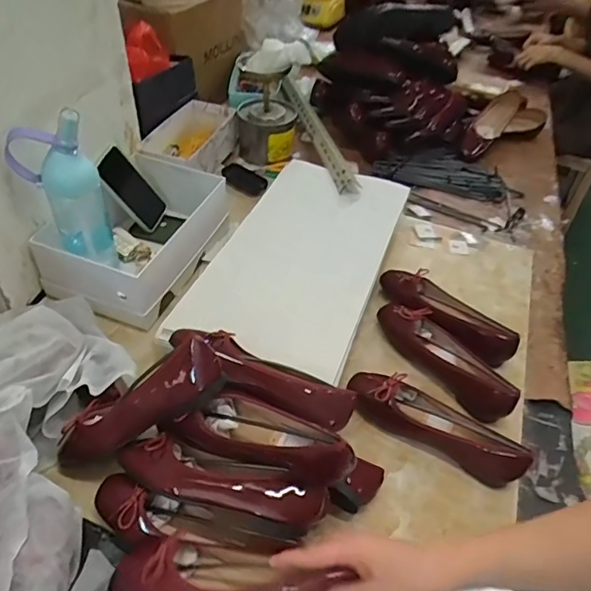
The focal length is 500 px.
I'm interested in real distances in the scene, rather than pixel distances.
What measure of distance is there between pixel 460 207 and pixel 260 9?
74.1 centimetres

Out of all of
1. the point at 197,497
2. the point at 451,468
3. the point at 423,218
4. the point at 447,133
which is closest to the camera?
the point at 197,497

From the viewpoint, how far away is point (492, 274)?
98.5 centimetres

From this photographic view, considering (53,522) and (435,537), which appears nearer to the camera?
(53,522)

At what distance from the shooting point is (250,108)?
3.936 ft

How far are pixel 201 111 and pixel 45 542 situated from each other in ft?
2.987

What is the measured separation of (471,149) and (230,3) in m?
0.700

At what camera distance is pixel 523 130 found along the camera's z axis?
52.11 inches

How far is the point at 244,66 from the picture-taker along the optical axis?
1101mm

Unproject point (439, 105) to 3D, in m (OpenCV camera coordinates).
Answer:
(0.367, -0.486, 1.289)

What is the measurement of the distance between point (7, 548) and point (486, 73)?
1623 millimetres

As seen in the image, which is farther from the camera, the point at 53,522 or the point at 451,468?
the point at 451,468

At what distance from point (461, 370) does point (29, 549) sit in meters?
0.591

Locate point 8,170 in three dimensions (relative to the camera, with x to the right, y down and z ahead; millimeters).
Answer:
(-392, -171, 689)

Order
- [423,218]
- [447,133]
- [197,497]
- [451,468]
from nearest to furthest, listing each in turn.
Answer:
[197,497]
[451,468]
[423,218]
[447,133]

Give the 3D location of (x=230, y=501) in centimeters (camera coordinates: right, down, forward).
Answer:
(-7.4, 23.5, 57.5)

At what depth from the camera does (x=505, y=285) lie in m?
0.949

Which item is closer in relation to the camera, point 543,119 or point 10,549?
point 10,549

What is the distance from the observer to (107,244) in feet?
2.710

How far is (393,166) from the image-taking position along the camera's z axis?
1.218 metres

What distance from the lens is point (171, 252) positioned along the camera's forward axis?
2.784 feet

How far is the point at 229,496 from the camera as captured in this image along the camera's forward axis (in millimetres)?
582

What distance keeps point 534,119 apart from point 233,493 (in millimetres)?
1251
